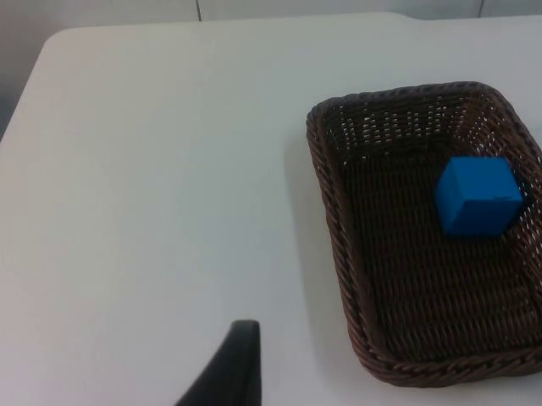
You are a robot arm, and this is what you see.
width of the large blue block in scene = 76 millimeters
